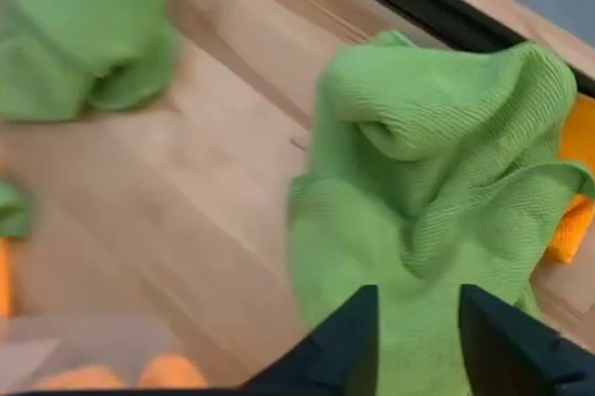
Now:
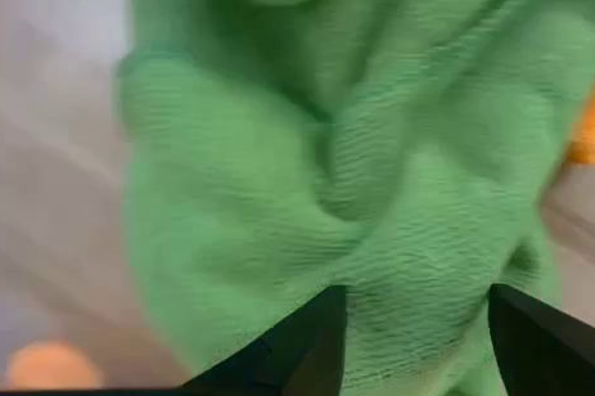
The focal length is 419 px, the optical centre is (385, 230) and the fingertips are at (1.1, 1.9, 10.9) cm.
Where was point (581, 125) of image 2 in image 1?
[559, 239]
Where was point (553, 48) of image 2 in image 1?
[540, 193]
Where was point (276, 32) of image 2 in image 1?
[391, 172]
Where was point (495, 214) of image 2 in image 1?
[505, 278]
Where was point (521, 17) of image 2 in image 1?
[523, 177]
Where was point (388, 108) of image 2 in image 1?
[450, 215]
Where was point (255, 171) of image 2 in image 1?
[372, 243]
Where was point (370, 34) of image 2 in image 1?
[444, 177]
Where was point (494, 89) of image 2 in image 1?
[507, 212]
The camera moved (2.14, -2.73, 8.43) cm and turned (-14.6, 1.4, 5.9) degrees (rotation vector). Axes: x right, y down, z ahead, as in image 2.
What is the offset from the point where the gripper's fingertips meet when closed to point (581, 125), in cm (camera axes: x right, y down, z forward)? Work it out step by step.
Match in image 1: (559, 239)
Lens distortion: small
Without the rotation = (559, 239) rotated by (14.6, -1.4, -5.9) degrees = (547, 113)
Parallax in x = 547 - 581 = -34 px
Pixels from centre = 547 - 385 = 162 px
Depth = (focal length * move right - pixels from centre * move ahead) / parallax = (419 * 2.14 - 162 * 8.43) / (-34) = (896.66 - 1365.66) / (-34) = -469 / (-34) = 13.8 cm
Right of the camera = (x - centre x) * depth / focal length = (581 - 385) * 13.8 / 419 = 6.5 cm
Down from the camera = (y - centre y) * depth / focal length = (125 - 230) * 13.8 / 419 = -3.5 cm
From the fingertips = (right, down, depth) - fingertips = (6.5, -3.5, 13.8) - (1.1, 1.9, 10.9) = (5.4, -5.4, 2.9) cm
If I closed now, would that point be between the fingertips? no
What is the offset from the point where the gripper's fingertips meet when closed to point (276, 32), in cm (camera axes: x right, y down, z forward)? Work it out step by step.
Match in image 1: (391, 172)
Lens distortion: small
Without the rotation = (391, 172) rotated by (14.6, -1.4, -5.9) degrees = (369, 57)
Parallax in x = 369 - 276 = 93 px
Pixels from centre = 369 - 385 = -16 px
Depth = (focal length * move right - pixels from centre * move ahead) / parallax = (419 * 2.14 - (-16) * 8.43) / 93 = (896.66 - (-134.88)) / 93 = 1031.54 / 93 = 11.1 cm
Right of the camera = (x - centre x) * depth / focal length = (276 - 385) * 11.1 / 419 = -2.9 cm
Down from the camera = (y - centre y) * depth / focal length = (32 - 230) * 11.1 / 419 = -5.2 cm
From the fingertips = (right, down, depth) - fingertips = (-2.9, -5.2, 11.1) - (1.1, 1.9, 10.9) = (-4.0, -7.1, 0.2) cm
If I closed now, would that point be between the fingertips? no
